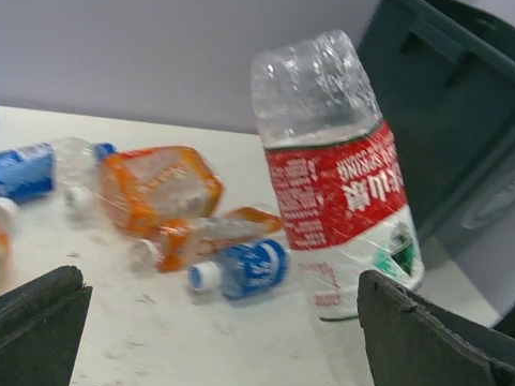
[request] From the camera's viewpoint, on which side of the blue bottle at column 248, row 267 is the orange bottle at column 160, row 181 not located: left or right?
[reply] Right.
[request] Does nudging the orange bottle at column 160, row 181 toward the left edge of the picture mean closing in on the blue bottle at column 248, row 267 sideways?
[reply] No.
